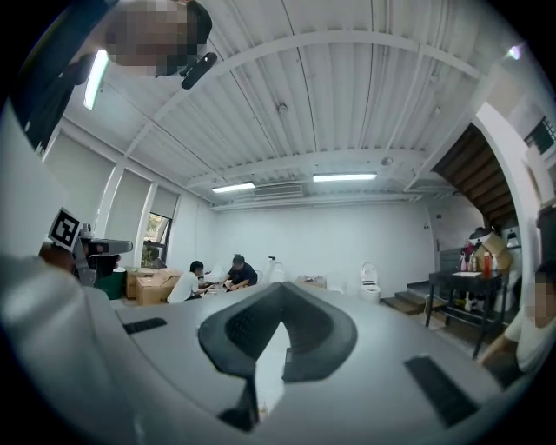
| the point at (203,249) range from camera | 3.67 m |
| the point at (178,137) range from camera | 1.67 m |
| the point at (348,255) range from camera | 2.94 m |
